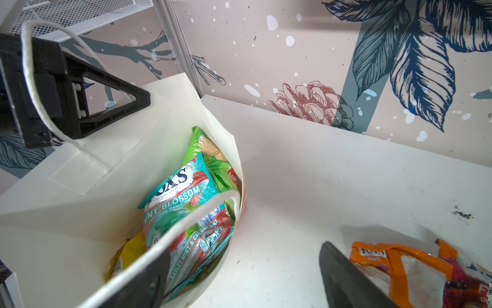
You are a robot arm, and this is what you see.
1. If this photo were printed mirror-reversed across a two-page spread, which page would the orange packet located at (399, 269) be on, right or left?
left
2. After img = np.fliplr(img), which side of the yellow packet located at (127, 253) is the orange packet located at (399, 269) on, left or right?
left
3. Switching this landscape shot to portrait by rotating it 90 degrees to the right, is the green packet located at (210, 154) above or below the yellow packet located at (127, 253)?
below
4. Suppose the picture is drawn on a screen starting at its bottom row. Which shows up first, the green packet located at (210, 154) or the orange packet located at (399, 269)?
the orange packet
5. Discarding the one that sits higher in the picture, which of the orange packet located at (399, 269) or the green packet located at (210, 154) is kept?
the orange packet
